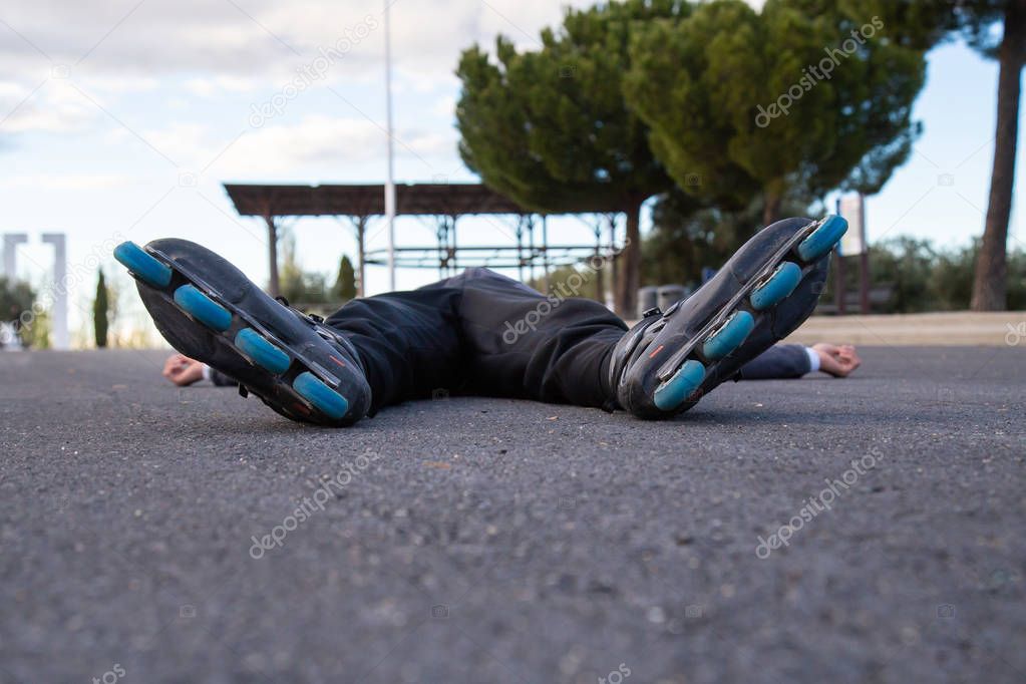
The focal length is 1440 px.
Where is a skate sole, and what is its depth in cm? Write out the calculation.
Location: (243, 336)
Endpoints: (120, 244), (344, 414)
Size in pixels = sqrt((344 - 120)^2 + (414 - 244)^2) = 281 px
Actual size: about 28.5 cm
Depth = focal length * actual size / size in pixels = 1440 * 28.5 / 281 = 146.0 cm
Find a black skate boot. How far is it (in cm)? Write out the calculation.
Location: (248, 332)
Endpoints: (118, 246), (364, 412)
Size in pixels = sqrt((364 - 118)^2 + (412 - 246)^2) = 297 px
Actual size: about 30.6 cm
Depth = focal length * actual size / size in pixels = 1440 * 30.6 / 297 = 148.4 cm
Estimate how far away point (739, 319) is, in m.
1.462
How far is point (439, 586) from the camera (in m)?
1.010
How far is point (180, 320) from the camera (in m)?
1.467
